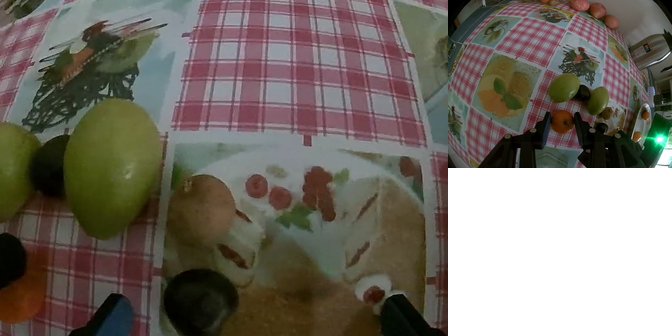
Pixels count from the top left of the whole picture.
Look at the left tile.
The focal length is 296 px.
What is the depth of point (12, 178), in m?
0.10
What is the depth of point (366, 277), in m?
0.12
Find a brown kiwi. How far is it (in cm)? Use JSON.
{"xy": [201, 209], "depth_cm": 10.0}
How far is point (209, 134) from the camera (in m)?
0.13
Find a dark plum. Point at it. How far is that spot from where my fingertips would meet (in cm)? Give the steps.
Where the fingertips would meet: pixel (257, 294), depth ≈ 12.9 cm
Dark plum: pixel (201, 304), depth ≈ 9.7 cm
Forward = object depth - fingertip depth = 9.7 - 12.9 = -3.2 cm
Right of the fingertips ≈ -1.9 cm
Down from the fingertips ≈ -0.5 cm
Total distance = √(forward² + right² + down²) = √((-3.2)² + (-1.9)² + (-0.5)²) = 3.8 cm
